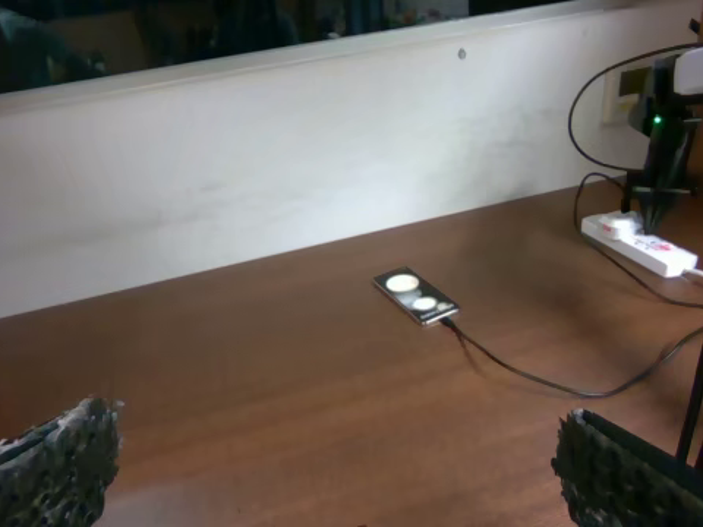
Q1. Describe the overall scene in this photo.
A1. A brown tabletop stands against a pale wall, with a dark window or glass panel above it. A small flat device with a dark cable lies on the table, and a white power strip with black plugs and cords sits at the right. Two dark, rough-textured gripper fingers show at the bottom corners.

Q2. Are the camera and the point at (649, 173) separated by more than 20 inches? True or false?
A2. True.

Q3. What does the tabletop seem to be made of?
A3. Wood or wood-look laminate

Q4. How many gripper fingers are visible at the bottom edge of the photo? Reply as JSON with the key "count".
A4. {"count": 2}

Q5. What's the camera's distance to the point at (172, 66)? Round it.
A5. Around 32 inches.

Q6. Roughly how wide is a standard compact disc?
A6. About 12 centimetres

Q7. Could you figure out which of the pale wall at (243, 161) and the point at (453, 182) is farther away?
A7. The point at (453, 182).

